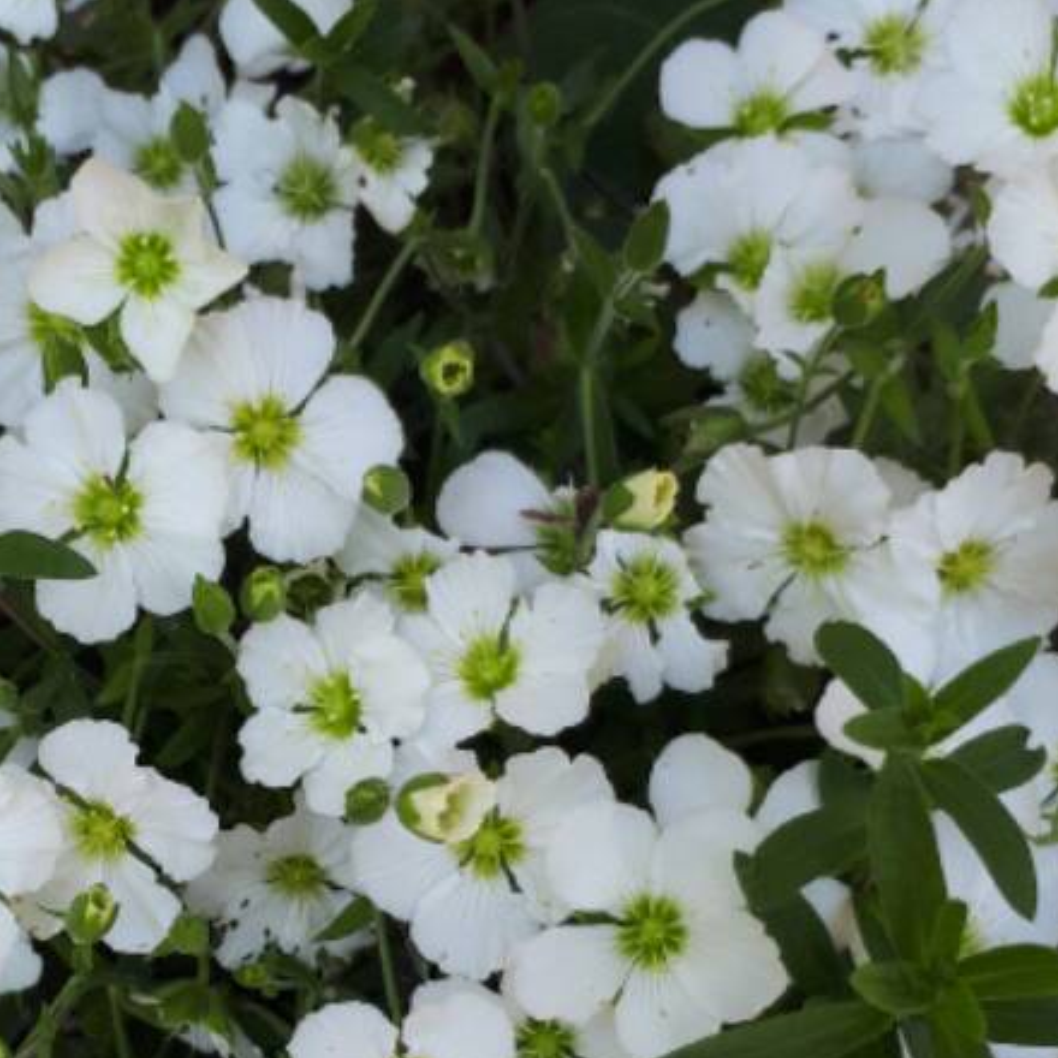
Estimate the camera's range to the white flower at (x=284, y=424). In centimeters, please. 38.5 cm
